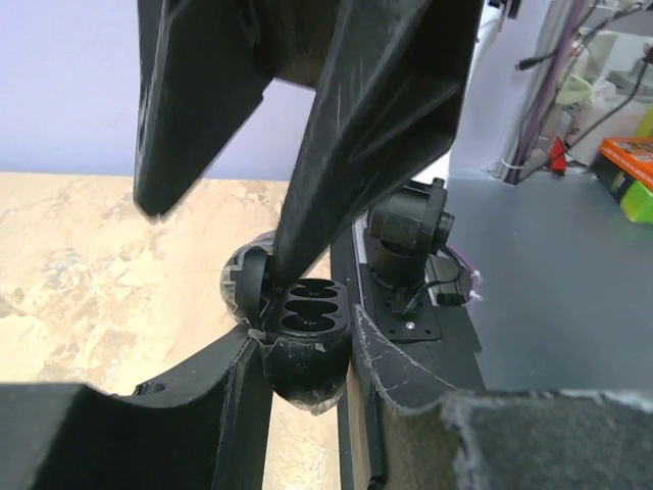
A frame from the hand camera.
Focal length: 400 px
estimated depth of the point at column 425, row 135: 13.7 cm
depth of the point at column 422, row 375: 8.3 cm
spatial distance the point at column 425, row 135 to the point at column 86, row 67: 66.2 cm
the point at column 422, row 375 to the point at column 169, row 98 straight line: 10.2 cm
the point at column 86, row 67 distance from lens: 60.1 cm
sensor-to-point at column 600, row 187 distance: 73.2 cm
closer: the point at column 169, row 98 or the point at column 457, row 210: the point at column 169, row 98
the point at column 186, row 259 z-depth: 52.6 cm
